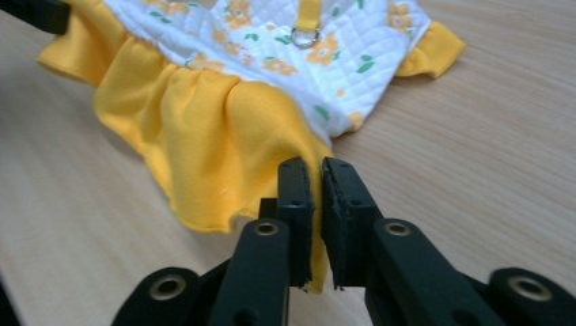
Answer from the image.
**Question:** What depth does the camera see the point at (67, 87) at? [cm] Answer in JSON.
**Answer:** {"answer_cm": 27.5}

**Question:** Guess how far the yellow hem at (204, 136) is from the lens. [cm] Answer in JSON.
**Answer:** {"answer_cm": 12.5}

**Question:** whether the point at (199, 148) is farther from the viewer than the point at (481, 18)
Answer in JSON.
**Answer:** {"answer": false}

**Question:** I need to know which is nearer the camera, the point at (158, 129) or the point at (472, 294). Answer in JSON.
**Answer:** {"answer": "point at (472, 294)"}

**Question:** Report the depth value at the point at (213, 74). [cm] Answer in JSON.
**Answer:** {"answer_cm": 14.5}

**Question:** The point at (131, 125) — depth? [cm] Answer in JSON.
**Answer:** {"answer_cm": 20.5}

